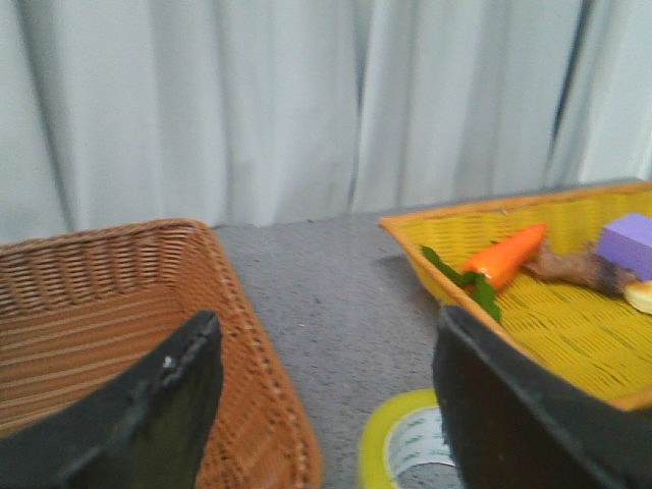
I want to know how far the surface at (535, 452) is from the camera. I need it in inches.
Around 2.7 in.
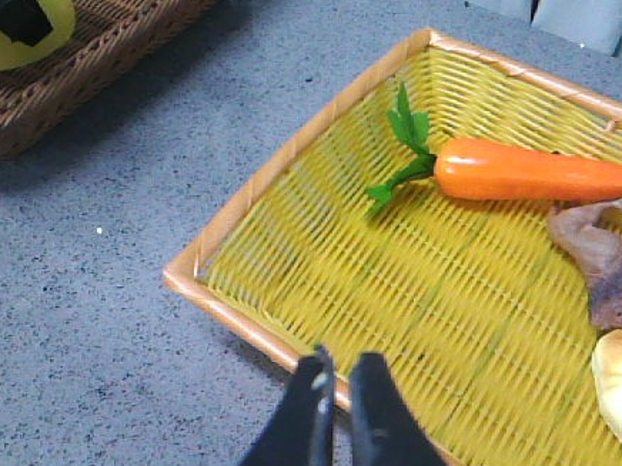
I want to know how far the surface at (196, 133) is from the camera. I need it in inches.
Around 20.6 in.
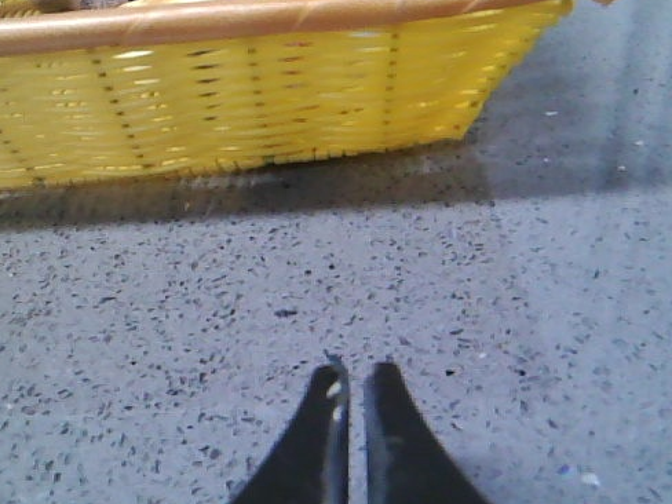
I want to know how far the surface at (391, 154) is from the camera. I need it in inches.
Around 9.9 in.
